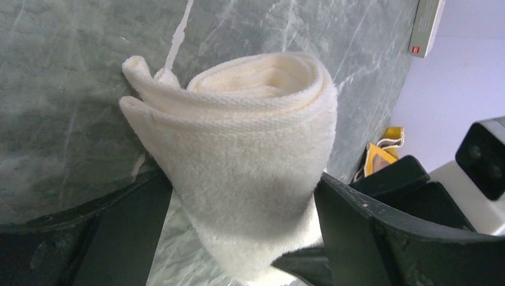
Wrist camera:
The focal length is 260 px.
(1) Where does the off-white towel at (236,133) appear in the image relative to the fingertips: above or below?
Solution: The off-white towel at (236,133) appears above the fingertips in the image.
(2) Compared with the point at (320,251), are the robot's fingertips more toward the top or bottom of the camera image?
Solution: The robot's fingertips are nearer the top of the camera image than the point at (320,251).
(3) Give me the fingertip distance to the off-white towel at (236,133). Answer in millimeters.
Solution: Something like 54 mm.
